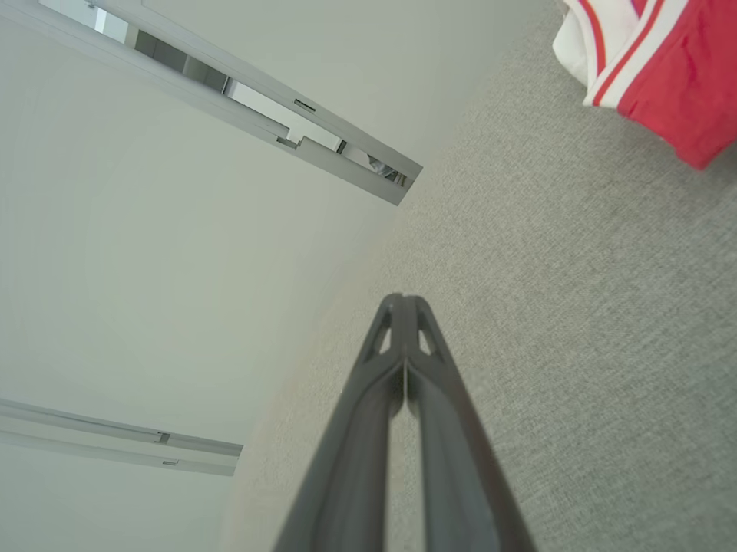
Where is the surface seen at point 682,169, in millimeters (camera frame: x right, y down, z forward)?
(126, -43, 142)

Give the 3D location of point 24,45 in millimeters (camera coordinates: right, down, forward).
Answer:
(-489, -329, 537)

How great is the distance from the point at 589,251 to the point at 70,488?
1.323 m

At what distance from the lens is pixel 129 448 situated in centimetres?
106.3

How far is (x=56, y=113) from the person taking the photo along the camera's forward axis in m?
0.596

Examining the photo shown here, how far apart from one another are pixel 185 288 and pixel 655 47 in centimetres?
85.8

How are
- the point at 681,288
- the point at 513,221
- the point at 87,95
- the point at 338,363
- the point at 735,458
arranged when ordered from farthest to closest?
the point at 87,95 > the point at 338,363 > the point at 513,221 > the point at 681,288 > the point at 735,458

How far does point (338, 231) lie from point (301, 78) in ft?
0.940

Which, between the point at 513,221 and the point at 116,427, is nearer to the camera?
the point at 513,221

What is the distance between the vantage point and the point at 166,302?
0.840 meters

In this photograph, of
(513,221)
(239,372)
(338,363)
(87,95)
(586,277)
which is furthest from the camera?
(239,372)

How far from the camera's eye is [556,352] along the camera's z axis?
0.164 metres

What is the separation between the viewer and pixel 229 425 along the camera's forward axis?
1.128 meters

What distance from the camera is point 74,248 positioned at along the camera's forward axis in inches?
29.03

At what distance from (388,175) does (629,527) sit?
2.179 feet

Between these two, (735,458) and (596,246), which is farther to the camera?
(596,246)

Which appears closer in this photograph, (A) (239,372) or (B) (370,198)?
(B) (370,198)

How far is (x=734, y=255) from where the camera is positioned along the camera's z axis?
11.7cm

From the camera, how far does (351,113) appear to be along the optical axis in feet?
2.089

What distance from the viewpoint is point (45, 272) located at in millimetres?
761

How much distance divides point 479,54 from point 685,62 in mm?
553

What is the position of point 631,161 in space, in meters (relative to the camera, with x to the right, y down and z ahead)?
(0.120, -0.052, 0.164)

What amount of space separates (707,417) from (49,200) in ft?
2.925
